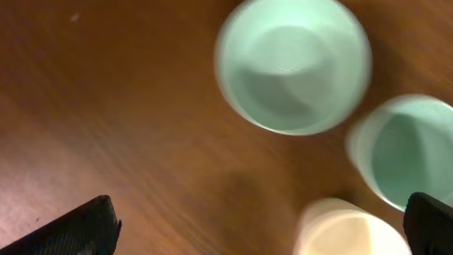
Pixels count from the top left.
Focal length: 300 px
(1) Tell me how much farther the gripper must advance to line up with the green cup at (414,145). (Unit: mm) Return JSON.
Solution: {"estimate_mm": 167}
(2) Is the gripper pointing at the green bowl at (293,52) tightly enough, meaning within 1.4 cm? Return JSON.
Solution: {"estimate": false}
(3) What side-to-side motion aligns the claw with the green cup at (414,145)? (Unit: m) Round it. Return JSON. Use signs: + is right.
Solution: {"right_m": 0.14}
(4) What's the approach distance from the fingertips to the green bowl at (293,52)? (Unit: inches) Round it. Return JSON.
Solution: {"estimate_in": 8}
